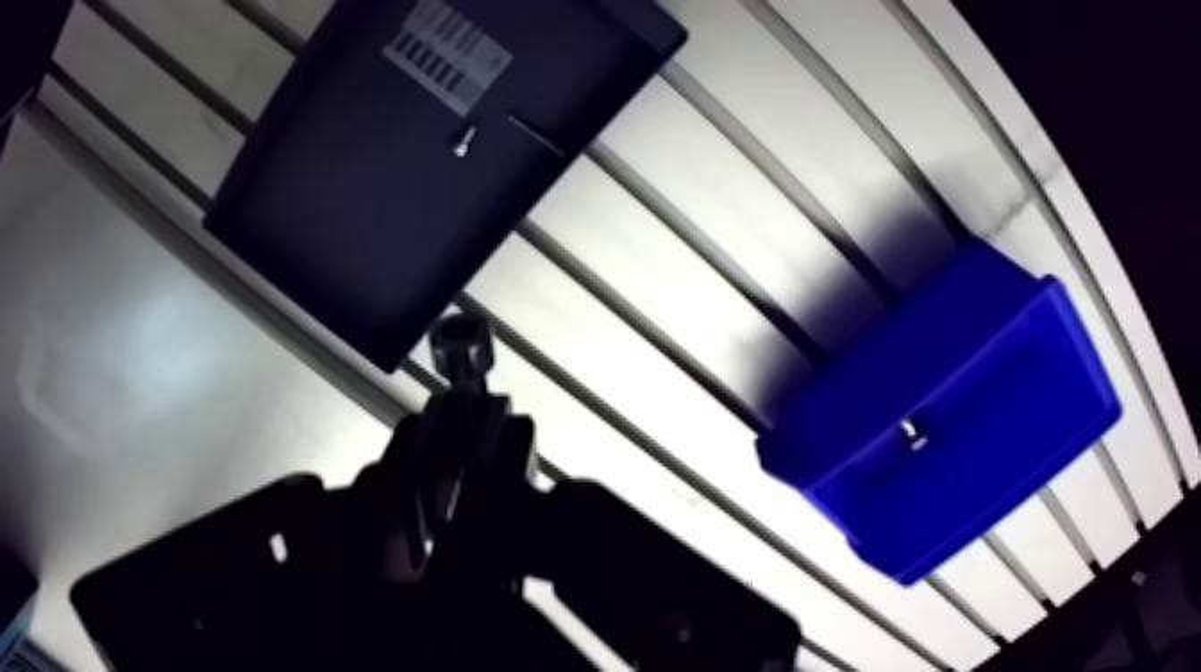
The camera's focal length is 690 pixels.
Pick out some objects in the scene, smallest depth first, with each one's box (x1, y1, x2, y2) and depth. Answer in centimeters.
1. black plastic bin: [206, 0, 686, 370], 29.6 cm
2. blue plastic bin: [760, 243, 1121, 584], 34.3 cm

